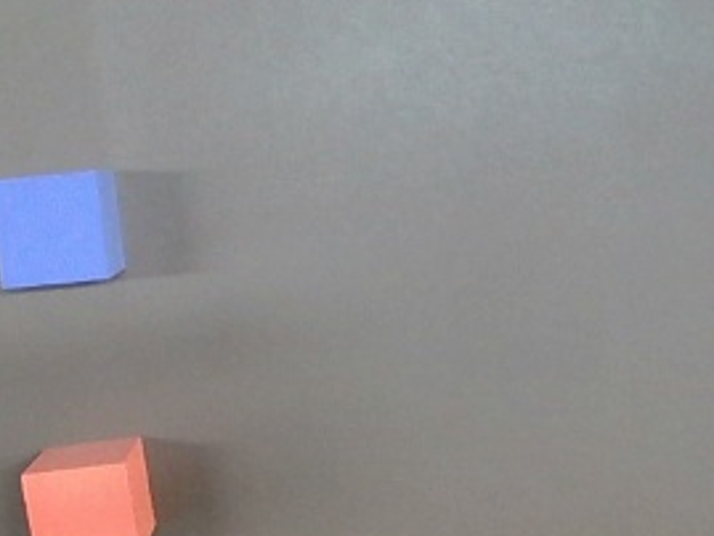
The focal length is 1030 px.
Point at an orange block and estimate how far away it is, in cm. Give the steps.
Location: (86, 489)
Endpoints: (28, 513), (149, 496)
Apparent size = √((149 − 28)² + (513 − 496)²) = 122 px
Physical size ≈ 7.0 cm
Distance from the camera = focal length × physical size ÷ apparent size = 1030 × 7.0 ÷ 122 = 59.1 cm
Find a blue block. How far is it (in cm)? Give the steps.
Location: (57, 224)
Endpoints: (50, 176), (62, 284)
Apparent size = √((62 − 50)² + (284 − 176)²) = 109 px
Physical size ≈ 5.9 cm
Distance from the camera = focal length × physical size ÷ apparent size = 1030 × 5.9 ÷ 109 = 55.8 cm
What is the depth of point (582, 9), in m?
0.60
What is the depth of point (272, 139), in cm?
60.9
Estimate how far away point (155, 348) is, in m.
0.63
